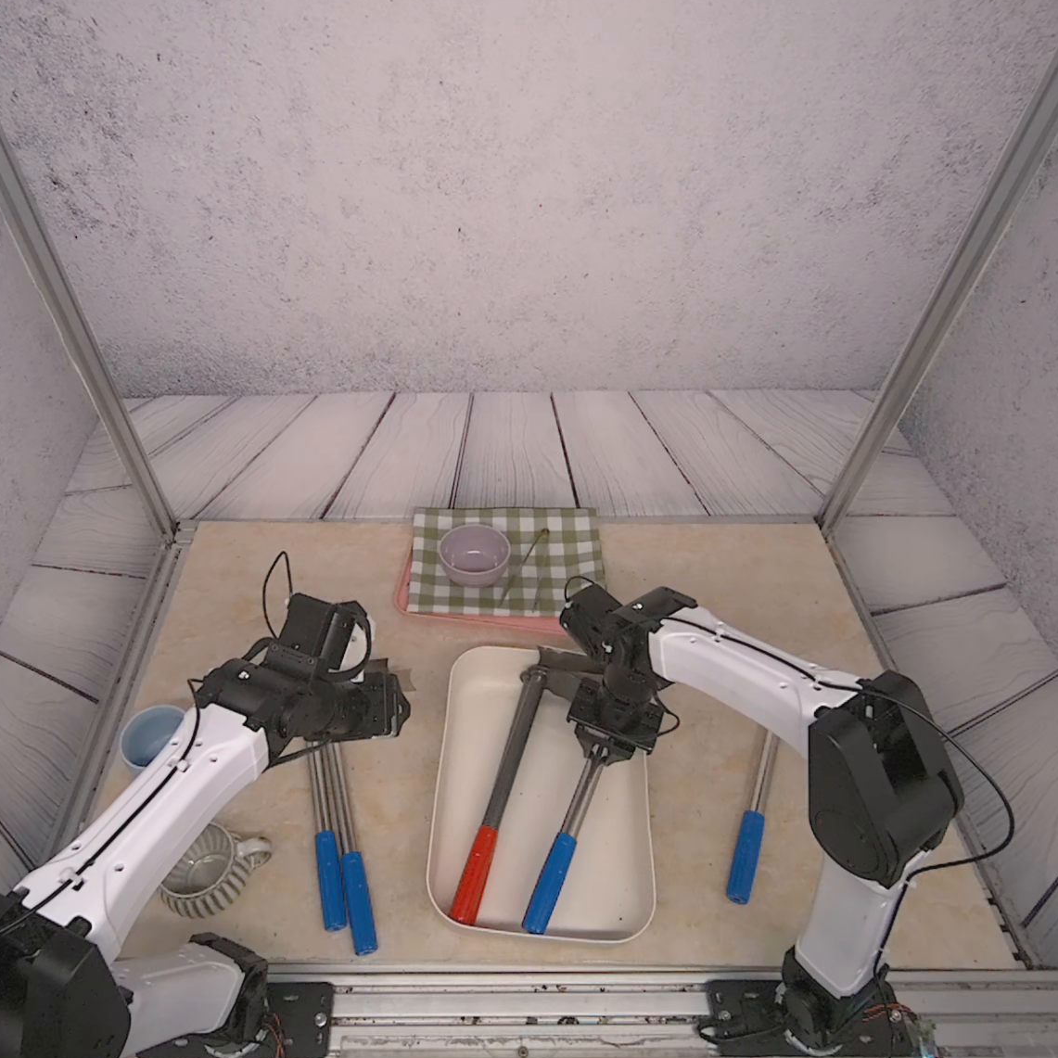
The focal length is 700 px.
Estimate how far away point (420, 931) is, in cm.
80.9
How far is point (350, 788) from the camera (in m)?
0.92
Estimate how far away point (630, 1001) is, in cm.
76.1
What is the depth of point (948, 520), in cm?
97.2
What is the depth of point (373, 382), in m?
1.07
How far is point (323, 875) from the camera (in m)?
0.83
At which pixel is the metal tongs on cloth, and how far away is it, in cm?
(542, 537), 118.8 cm
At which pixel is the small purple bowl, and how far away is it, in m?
(465, 551), 1.140 m
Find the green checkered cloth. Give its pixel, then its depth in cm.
(538, 539), 118.8 cm
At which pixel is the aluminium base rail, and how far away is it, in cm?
(385, 1024), 75.8 cm
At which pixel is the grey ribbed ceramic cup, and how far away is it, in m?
(208, 885), 0.770 m
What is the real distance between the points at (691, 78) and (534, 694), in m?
0.75
